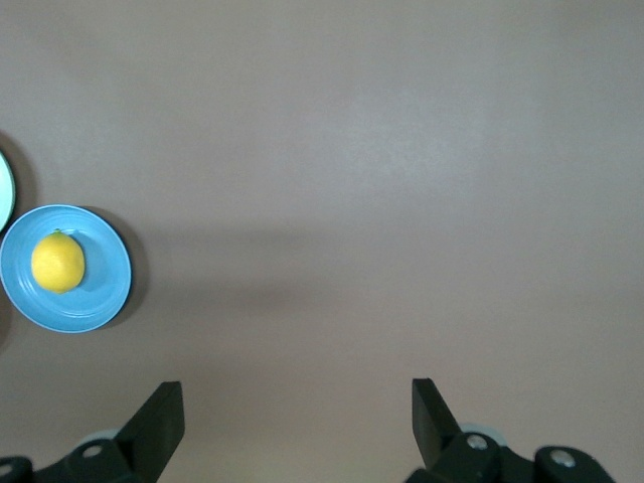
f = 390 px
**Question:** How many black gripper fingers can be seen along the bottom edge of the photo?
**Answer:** There are two black gripper fingers.

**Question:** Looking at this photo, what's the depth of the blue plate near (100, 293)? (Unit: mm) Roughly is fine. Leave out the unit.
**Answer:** 603

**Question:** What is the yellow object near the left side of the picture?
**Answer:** It is a lemon.

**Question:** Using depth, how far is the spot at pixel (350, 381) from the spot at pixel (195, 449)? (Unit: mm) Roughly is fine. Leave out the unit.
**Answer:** 289

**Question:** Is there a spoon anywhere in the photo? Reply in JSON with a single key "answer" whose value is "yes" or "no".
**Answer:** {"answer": "no"}

